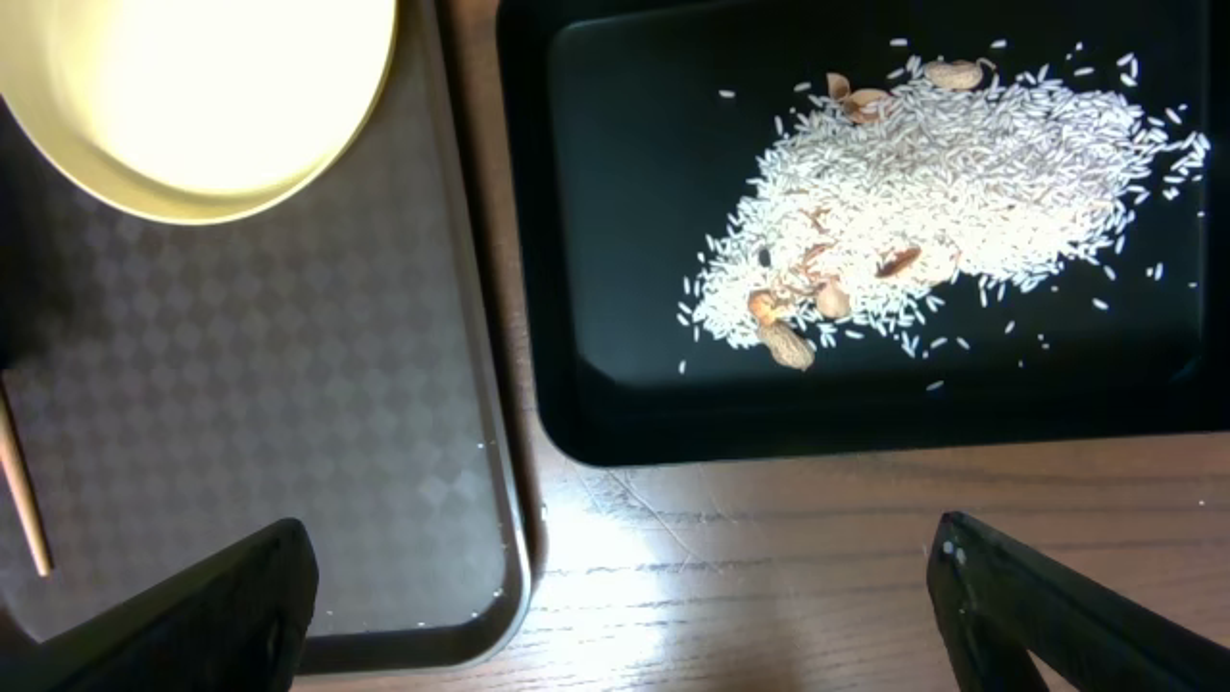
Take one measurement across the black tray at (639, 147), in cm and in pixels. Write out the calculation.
True size ≈ 26.6 cm
Opposite edges: (521, 233), (1207, 225)
Size in the image = √((1207 - 521)² + (233 - 225)²) = 686 px
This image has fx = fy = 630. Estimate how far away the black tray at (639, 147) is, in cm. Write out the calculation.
Distance = focal length × true size / size in the image = 630 × 26.6 / 686 = 24.4 cm
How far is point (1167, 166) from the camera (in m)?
0.24
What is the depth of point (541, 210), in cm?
26.1
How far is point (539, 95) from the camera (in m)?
0.26
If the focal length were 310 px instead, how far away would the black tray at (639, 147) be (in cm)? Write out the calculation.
Distance = focal length × true size / size in the image = 310 × 26.6 / 686 = 12.0 cm
